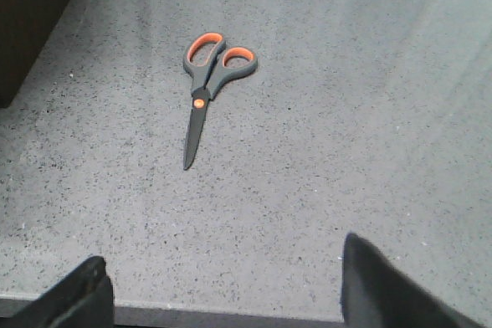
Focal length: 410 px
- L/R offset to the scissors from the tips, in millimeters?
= left 16
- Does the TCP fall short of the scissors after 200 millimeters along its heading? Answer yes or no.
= Yes
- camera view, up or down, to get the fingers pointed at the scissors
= up
